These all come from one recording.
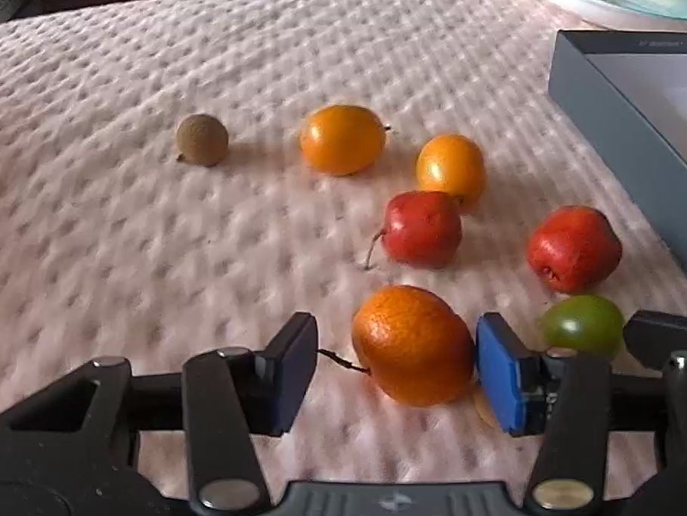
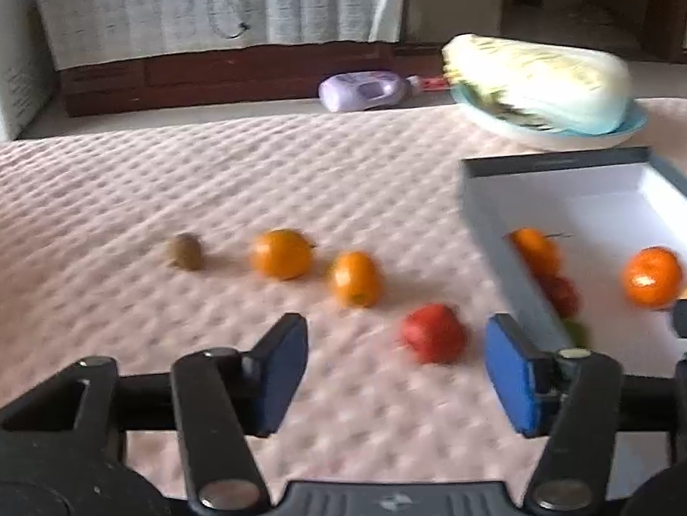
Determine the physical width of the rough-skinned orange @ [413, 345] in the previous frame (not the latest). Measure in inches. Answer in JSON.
{"result_in": 1.5}
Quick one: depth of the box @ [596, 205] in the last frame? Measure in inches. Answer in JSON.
{"result_in": 17.3}
